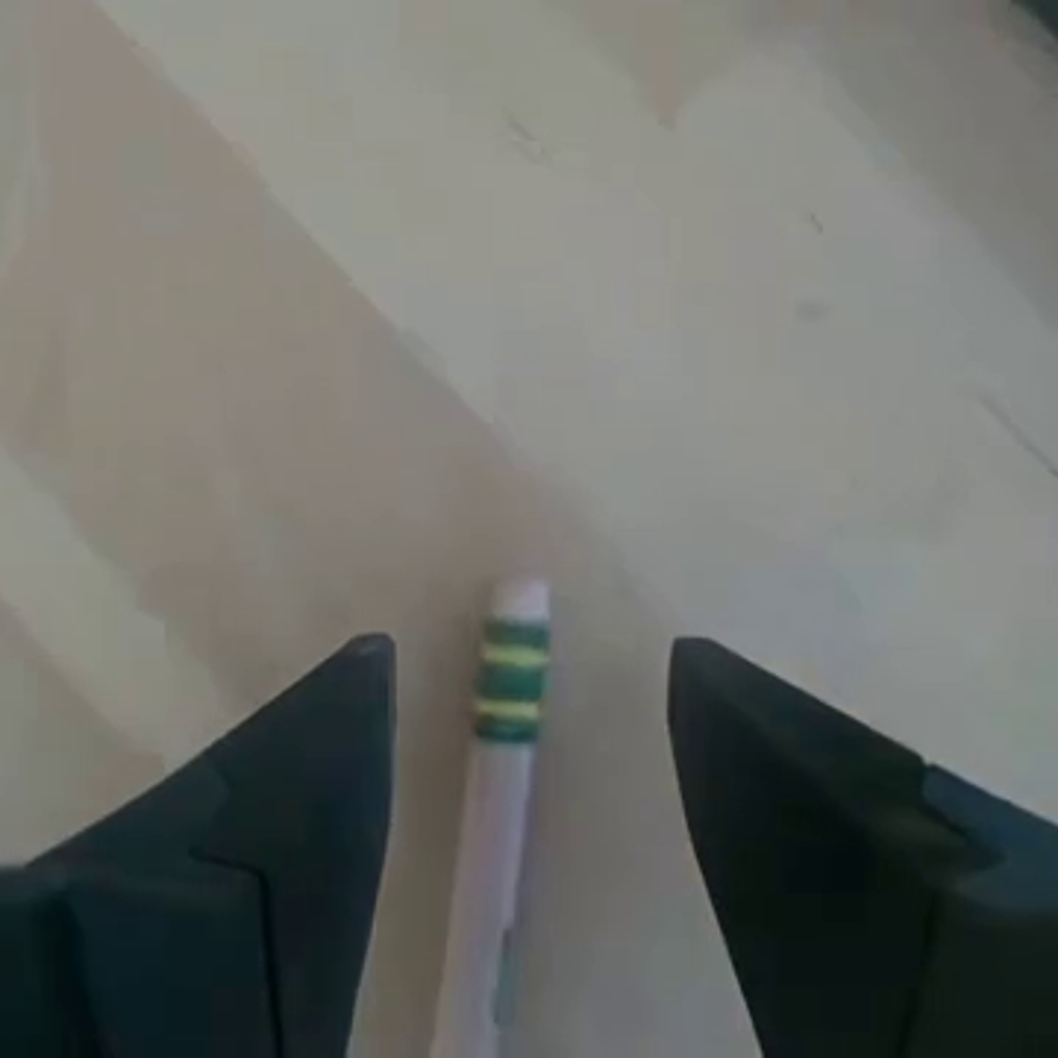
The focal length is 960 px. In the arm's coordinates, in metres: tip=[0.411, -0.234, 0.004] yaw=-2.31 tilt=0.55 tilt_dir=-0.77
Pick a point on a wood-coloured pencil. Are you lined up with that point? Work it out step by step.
Wood-coloured pencil: pixel (501, 771)
Where the gripper would land: (519, 692)
Error right in the image ≈ -0.002 m
Error up in the image ≈ -0.010 m
Image right, in the arm's axes = (cos(yaw), sin(yaw)) = (cos(-2.31), sin(-2.31)) = (-0.674, -0.739)
Image up, in the arm's axes = (-sin(yaw), cos(yaw)) = (0.739, -0.674)
Move = error right × image right + error up × image up = -0.002 × (-0.674, -0.739) + (-0.010) × (0.739, -0.674) = (-0.006, 0.008) m
New position = tip + move = (0.411, -0.234) + (-0.006, 0.008) = (0.405, -0.226) m
Length of the move = √((-0.006)² + 0.008²) = 0.010 m
Lined up (within 0.02 m)? 0.010 < 0.02, so yes
